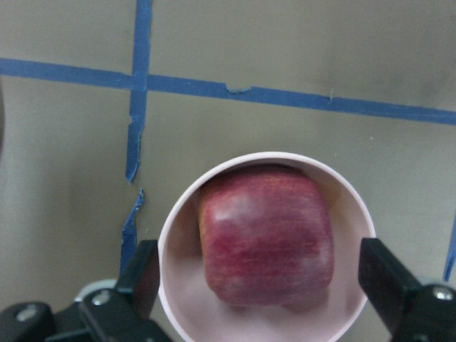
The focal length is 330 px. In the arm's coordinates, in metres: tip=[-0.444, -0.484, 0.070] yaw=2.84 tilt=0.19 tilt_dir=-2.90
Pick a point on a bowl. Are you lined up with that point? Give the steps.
Bowl: pixel (201, 318)
Going straight down, the gripper lands at: (254, 245)
Gap right in the image ~ -0.026 m
Gap up in the image ~ -0.052 m
Image right, in the arm's axes = (cos(yaw), sin(yaw)) = (cos(2.84), sin(2.84)) = (-0.955, 0.297)
Image up, in the arm's axes = (-sin(yaw), cos(yaw)) = (-0.297, -0.955)
Move = gap right * image right + gap up * image up = -0.026 * (-0.955, 0.297) + (-0.052) * (-0.297, -0.955) = (0.040, 0.042) m
New position = tip + move = (-0.444, -0.484) + (0.040, 0.042) = (-0.404, -0.442) m
Distance to move = sqrt(0.040**2 + 0.042**2) = 0.058 m
Lined up (within 0.02 m)? 0.058 >= 0.02, so no
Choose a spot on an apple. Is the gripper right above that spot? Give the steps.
Apple: pixel (266, 233)
Going straight down, the gripper lands at: (254, 245)
Gap right in the image ~ 0.007 m
Gap up in the image ~ 0.005 m
Image right, in the arm's axes = (cos(yaw), sin(yaw)) = (cos(2.84), sin(2.84)) = (-0.955, 0.297)
Image up, in the arm's axes = (-sin(yaw), cos(yaw)) = (-0.297, -0.955)
Move = gap right * image right + gap up * image up = 0.007 * (-0.955, 0.297) + 0.005 * (-0.297, -0.955) = (-0.008, -0.003) m
New position = tip + move = (-0.444, -0.484) + (-0.008, -0.003) = (-0.452, -0.487) m
Distance to move = sqrt((-0.008)**2 + (-0.003)**2) = 0.009 m
Lined up (within 0.02 m)? 0.009 < 0.02, so yes
